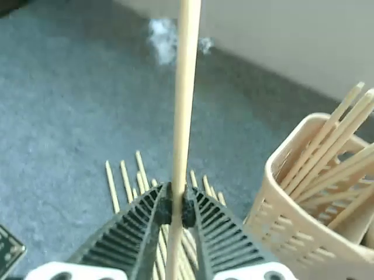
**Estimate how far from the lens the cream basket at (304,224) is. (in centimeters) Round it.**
17 centimeters

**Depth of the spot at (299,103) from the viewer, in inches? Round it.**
16 inches

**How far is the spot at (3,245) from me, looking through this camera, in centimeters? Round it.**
29 centimeters

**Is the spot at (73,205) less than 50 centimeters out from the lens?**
yes

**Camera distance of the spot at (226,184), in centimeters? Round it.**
34 centimeters

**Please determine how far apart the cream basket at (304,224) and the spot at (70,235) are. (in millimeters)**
261 millimeters

